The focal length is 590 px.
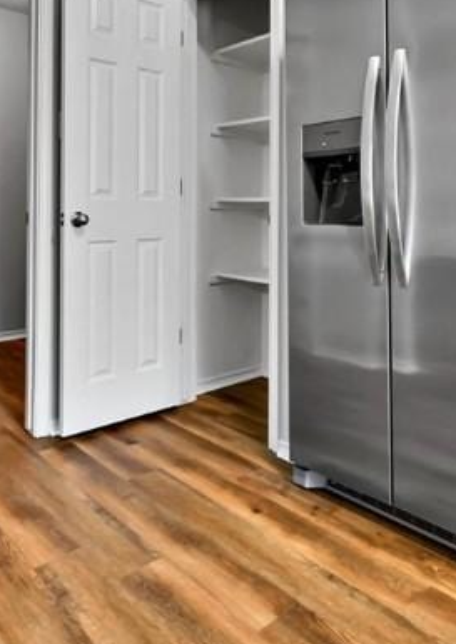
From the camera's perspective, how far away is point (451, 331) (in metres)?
1.68

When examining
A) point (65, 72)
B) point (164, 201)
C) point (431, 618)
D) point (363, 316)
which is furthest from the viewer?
point (164, 201)

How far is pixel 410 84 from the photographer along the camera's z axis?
5.41ft

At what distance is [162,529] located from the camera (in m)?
1.93

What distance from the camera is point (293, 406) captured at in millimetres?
2162

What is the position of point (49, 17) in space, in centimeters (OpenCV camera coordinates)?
(-78, -132, 234)

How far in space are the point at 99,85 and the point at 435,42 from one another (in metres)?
1.46

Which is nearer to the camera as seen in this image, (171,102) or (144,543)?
(144,543)

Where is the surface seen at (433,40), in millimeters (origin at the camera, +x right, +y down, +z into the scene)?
(578, -795, 1580)

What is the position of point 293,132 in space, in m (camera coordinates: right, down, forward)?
(0.23, -0.69, 2.04)

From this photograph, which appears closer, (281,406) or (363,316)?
(363,316)

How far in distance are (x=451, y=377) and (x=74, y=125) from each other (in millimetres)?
1737

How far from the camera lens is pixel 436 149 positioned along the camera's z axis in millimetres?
1623

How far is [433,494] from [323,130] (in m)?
1.16

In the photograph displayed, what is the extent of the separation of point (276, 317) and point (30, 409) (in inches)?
46.0

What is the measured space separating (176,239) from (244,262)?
2.13 feet

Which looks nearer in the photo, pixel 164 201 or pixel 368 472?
pixel 368 472

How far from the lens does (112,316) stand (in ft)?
8.72

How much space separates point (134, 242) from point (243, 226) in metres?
0.87

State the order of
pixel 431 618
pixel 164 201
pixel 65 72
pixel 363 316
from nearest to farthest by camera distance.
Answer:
pixel 431 618 < pixel 363 316 < pixel 65 72 < pixel 164 201

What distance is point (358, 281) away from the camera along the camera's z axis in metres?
1.89

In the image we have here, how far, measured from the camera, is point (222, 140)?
10.3ft

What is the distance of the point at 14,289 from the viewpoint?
450 centimetres
